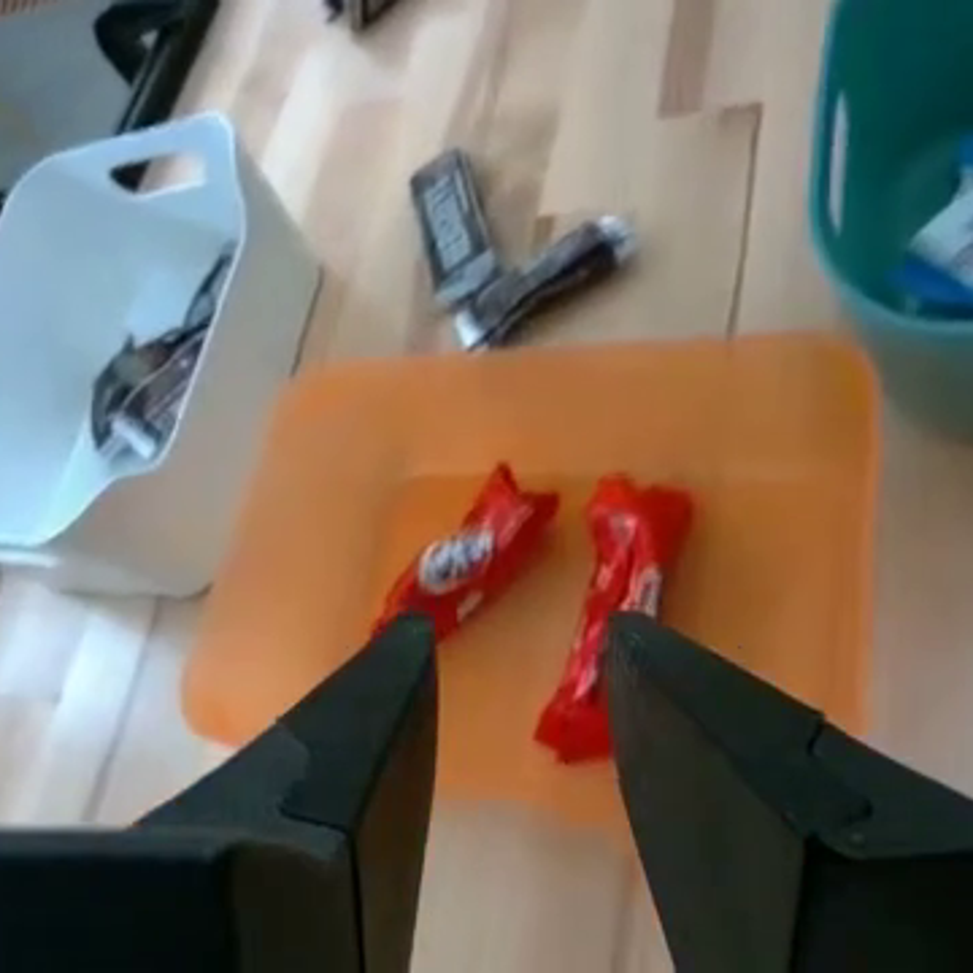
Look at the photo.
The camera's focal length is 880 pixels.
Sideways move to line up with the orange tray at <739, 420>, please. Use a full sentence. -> The side offset from the fingertips to the orange tray at <739, 420> works out to 7.6 cm right.
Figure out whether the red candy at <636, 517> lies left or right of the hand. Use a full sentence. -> Compared with the jaws, the red candy at <636, 517> is off to the right.
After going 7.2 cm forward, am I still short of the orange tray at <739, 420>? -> Yes.
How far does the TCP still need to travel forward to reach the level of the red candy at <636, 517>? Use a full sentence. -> The fingertips would come level with the red candy at <636, 517> after a forward move of 15.0 cm.
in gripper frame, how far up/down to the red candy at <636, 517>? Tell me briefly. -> It's 4.2 cm down in the gripper's frame.
